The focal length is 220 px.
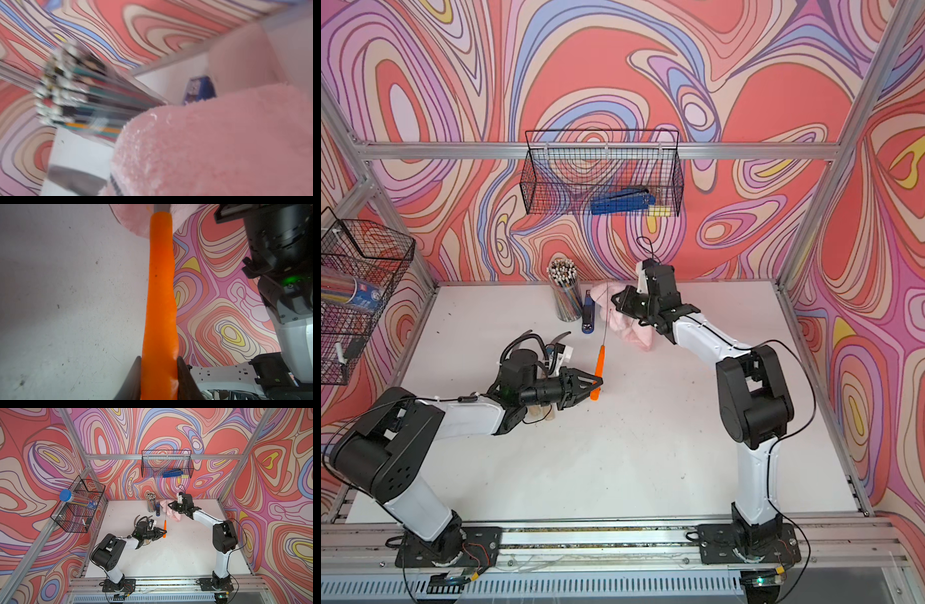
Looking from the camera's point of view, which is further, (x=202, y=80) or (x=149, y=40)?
(x=149, y=40)

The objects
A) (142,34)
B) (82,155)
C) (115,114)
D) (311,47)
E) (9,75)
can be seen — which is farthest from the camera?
(9,75)

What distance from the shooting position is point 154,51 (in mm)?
446

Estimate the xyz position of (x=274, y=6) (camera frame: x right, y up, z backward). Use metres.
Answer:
(0.152, 0.108, -0.317)

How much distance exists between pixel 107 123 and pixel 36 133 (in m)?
0.55

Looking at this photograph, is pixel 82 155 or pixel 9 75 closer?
pixel 82 155

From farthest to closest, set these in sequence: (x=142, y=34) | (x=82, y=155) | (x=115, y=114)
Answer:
(x=82, y=155)
(x=142, y=34)
(x=115, y=114)

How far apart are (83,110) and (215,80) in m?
0.16

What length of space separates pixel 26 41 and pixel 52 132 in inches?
11.93

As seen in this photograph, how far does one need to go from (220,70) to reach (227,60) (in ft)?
0.04

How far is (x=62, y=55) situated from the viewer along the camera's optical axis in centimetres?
19.9

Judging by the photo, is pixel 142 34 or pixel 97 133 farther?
pixel 142 34

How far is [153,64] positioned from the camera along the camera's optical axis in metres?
0.44

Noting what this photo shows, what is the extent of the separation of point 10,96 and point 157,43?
0.49m

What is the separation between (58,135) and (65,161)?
11.3 cm

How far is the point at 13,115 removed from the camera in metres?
0.62

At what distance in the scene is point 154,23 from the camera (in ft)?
1.26

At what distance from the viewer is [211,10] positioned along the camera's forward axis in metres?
0.34

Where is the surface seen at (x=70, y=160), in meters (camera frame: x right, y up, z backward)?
(-0.214, -0.145, -0.517)

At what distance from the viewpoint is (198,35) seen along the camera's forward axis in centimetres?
38.8

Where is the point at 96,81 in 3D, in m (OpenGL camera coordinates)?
(-0.058, 0.014, -0.209)

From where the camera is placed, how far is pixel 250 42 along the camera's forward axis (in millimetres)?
263

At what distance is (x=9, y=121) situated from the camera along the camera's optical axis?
0.62 metres
